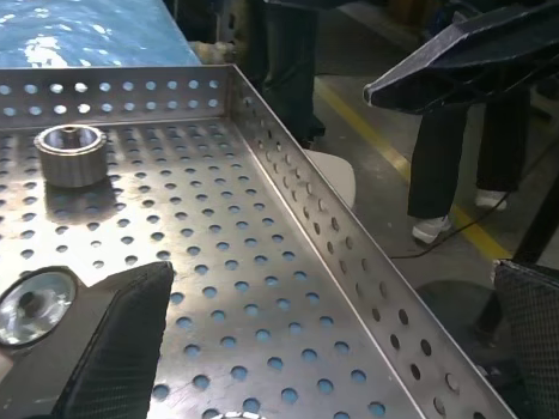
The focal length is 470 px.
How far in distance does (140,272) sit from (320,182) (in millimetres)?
173

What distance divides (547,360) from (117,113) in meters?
0.33

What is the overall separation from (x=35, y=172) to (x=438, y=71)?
23.7 centimetres

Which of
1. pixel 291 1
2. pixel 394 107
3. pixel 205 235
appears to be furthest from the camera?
pixel 205 235

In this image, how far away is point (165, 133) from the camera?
0.34 m

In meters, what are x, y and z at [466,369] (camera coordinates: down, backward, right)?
(0.058, -0.168, 0.068)

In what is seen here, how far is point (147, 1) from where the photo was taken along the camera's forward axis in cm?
63.9

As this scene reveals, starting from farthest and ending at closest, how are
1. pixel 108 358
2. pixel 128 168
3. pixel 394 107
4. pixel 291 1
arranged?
pixel 128 168 > pixel 291 1 > pixel 394 107 > pixel 108 358

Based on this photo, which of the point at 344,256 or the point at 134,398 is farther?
the point at 344,256

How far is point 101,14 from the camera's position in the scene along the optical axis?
562 millimetres

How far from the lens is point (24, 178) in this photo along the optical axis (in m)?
0.28

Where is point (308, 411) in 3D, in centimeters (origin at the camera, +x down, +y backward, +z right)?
(7.6, -17.4, 1.1)

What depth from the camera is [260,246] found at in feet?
0.82

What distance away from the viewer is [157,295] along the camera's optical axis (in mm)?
92

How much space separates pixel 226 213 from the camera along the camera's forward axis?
0.27 metres

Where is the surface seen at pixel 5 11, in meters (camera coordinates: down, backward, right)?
(-0.218, -0.530, -0.302)

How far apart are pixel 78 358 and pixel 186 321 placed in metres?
0.14

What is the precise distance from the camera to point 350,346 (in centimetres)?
20.2

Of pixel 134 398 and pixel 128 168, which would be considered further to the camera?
pixel 128 168

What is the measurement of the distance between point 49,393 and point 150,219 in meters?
0.21

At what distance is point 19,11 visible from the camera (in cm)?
53.6

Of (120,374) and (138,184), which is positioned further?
(138,184)

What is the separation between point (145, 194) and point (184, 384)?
0.437 ft
